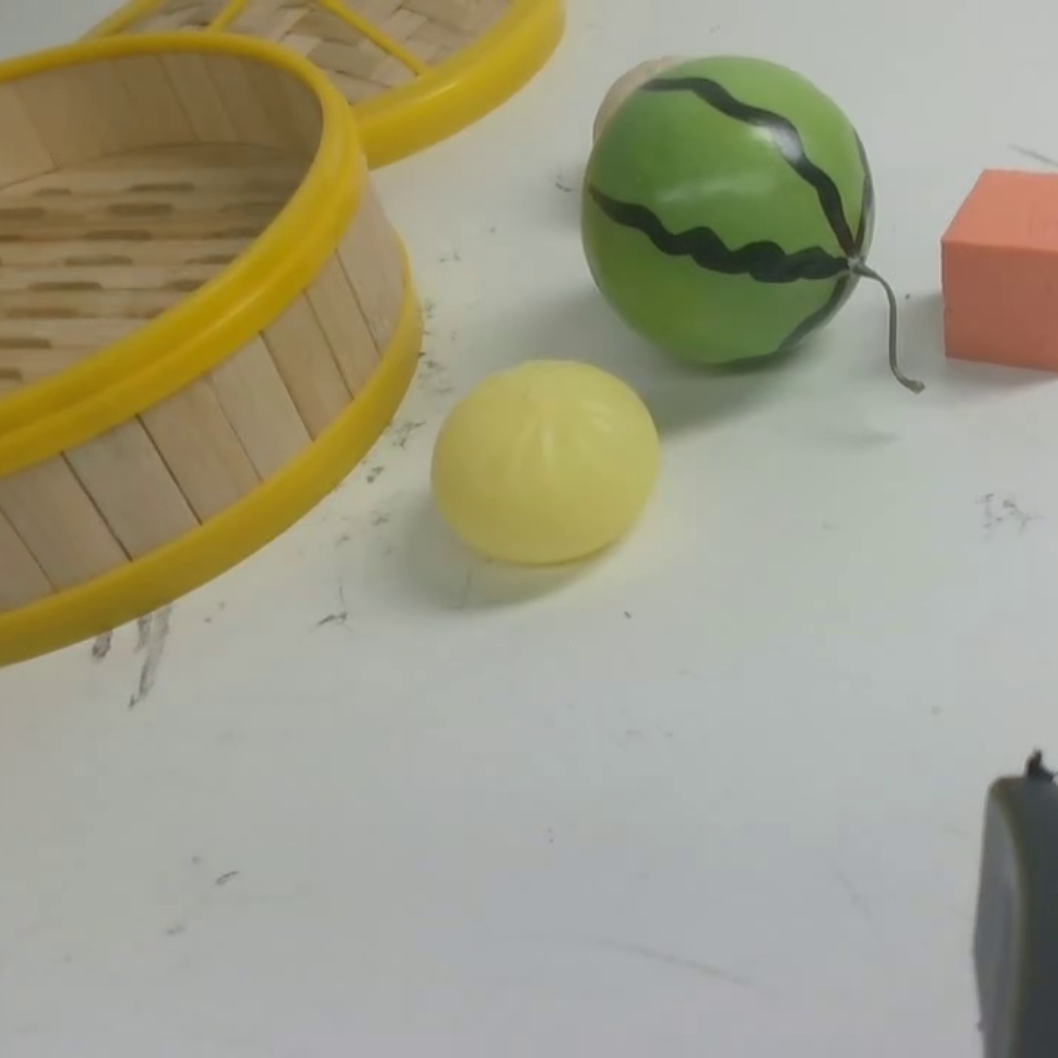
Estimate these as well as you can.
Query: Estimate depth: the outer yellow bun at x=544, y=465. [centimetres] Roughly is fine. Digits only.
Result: 31
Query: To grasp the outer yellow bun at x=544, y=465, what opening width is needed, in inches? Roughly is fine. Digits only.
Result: 2
